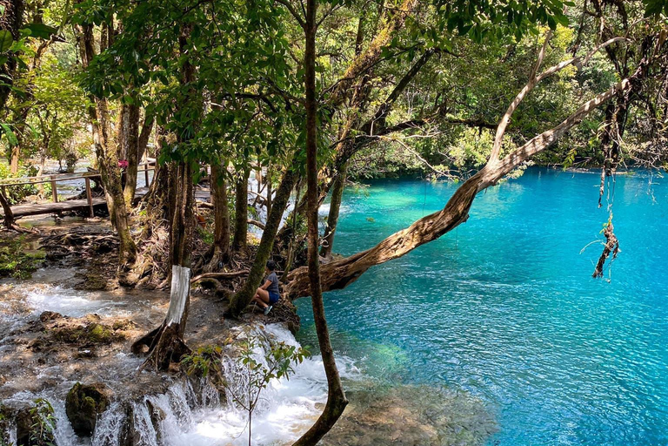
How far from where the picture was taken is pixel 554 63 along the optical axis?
39.8 ft

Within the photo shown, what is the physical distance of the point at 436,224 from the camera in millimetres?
7129

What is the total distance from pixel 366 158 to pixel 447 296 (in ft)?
13.6

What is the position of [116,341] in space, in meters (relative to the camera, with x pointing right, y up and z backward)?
(-3.04, -1.65, -7.08)

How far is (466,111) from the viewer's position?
11.6 meters

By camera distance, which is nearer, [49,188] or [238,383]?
[238,383]

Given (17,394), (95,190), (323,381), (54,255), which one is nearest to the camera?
(17,394)

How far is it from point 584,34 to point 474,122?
8.75ft

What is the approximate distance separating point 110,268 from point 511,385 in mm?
7951

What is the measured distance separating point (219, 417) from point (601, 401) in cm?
605

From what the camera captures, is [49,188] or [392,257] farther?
[49,188]

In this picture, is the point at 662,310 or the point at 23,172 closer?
the point at 662,310

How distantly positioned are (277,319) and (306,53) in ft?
21.3

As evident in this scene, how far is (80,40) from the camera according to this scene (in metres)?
9.69

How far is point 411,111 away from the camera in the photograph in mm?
12508

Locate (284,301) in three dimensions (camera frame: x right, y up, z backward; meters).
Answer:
(-0.91, -1.46, -9.40)

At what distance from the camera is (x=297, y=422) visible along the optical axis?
23.2 ft

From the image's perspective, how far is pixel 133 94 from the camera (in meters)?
4.30

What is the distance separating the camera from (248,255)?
10.3m

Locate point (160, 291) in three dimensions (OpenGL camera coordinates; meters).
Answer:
(-3.22, -1.27, -9.42)

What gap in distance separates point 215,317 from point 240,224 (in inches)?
89.1

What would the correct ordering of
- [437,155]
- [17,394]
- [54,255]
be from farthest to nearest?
[437,155] > [54,255] > [17,394]

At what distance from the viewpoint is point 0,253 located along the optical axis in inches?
394
